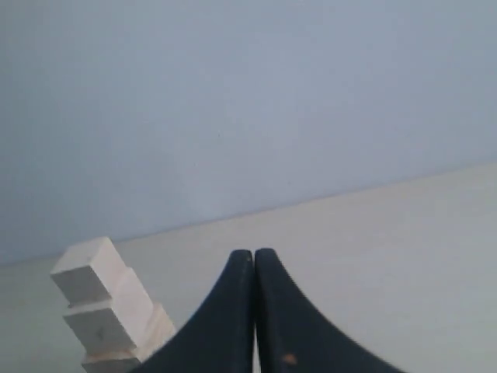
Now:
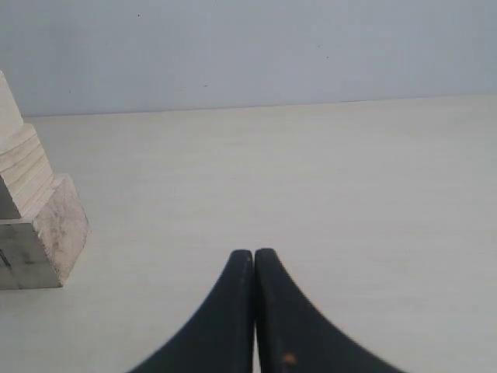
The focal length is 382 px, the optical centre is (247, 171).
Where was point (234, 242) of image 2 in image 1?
out of view
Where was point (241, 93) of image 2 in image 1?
[329, 185]
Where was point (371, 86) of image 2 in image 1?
[468, 154]
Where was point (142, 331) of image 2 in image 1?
out of view
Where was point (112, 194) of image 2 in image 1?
hidden
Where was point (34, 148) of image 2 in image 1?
[166, 322]
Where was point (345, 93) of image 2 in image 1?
[440, 166]
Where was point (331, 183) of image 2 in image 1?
[453, 293]
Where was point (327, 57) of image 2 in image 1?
[412, 137]
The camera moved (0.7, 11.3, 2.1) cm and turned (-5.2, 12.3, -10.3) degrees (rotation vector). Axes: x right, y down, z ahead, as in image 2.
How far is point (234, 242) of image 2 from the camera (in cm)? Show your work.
Match in image 1: out of view, so can't triangulate
Depth by eye ≈ 39.6 cm
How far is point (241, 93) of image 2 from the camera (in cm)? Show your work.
Match in image 1: (329, 185)
Lens distortion: small
Corrected for the turn = (329, 185) rotated by (5.2, -12.3, 10.3) degrees = (245, 157)
Disparity in y = 157 - 93 = 64 px
Pixels from centre = 157 - 171 = -14 px
Depth = (focal length × move down - pixels from centre × move ahead) / disparity = (382 × 11.3 - (-14) × 2.1) / 64 = (4316.6 - (-29.4)) / 64 = 4346 / 64 = 67.9 cm
